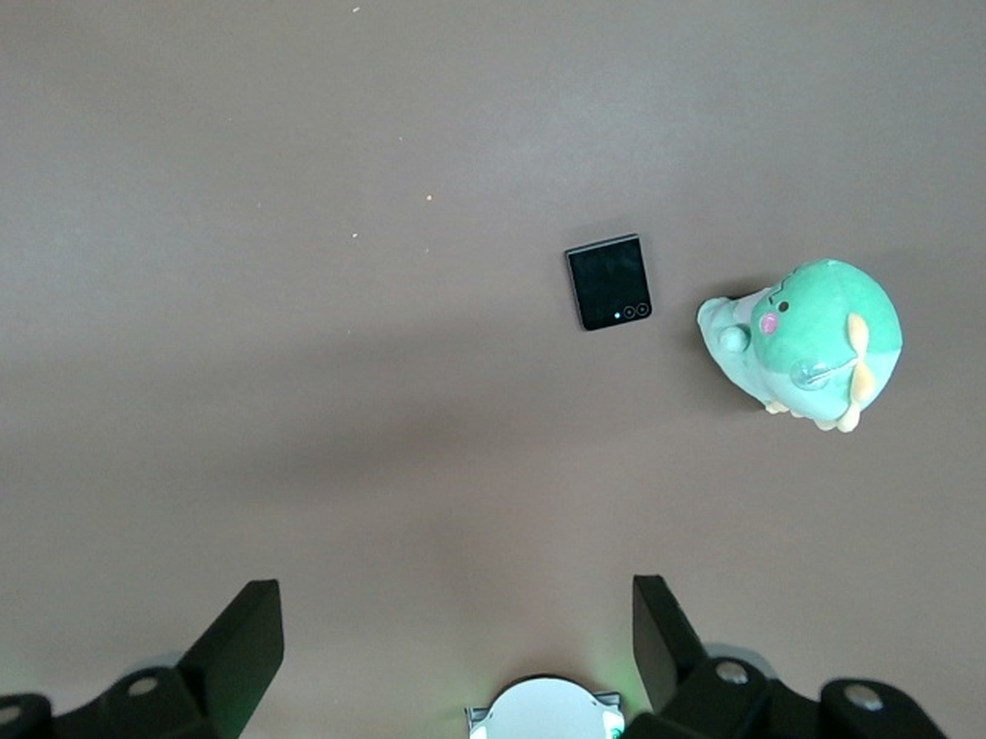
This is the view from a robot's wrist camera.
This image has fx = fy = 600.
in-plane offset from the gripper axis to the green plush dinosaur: 9 inches to the right and 2 inches up
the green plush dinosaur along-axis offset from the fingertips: 11 inches
